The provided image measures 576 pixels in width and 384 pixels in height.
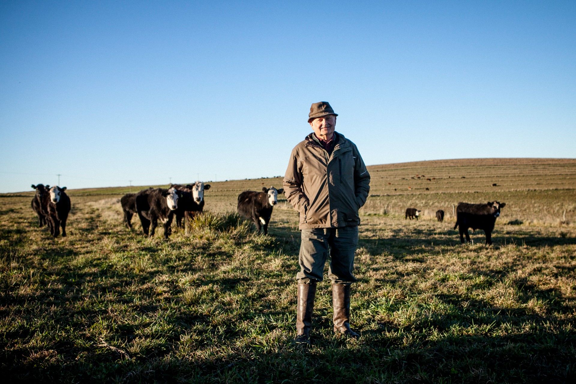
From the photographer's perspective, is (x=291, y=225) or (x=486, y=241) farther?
(x=291, y=225)

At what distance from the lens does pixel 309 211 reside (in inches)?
138

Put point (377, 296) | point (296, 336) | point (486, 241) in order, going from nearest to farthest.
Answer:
point (296, 336) → point (377, 296) → point (486, 241)

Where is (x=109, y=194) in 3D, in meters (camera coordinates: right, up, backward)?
(-34.54, -0.43, -60.66)

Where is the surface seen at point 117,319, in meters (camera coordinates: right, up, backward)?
(-2.12, -1.59, -3.90)

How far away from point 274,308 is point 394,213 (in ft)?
65.3

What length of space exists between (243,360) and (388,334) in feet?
5.08

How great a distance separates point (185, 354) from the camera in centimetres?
305

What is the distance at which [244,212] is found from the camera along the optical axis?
12.7 m

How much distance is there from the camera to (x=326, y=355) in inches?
119

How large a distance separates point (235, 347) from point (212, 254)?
427 cm

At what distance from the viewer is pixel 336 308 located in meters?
3.57

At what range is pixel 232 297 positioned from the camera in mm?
4586

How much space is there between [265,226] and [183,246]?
3.61m

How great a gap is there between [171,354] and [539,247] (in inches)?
411

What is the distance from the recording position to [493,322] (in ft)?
12.4

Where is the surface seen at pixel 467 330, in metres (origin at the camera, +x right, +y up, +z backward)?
(1.99, -1.52, -3.47)

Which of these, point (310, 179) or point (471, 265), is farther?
point (471, 265)

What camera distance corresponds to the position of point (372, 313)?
3.99 meters

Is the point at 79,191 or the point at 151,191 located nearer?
the point at 151,191

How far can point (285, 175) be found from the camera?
3.77 metres

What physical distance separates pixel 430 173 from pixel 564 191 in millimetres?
31819

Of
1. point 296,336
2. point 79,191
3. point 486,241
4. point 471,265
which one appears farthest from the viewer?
point 79,191
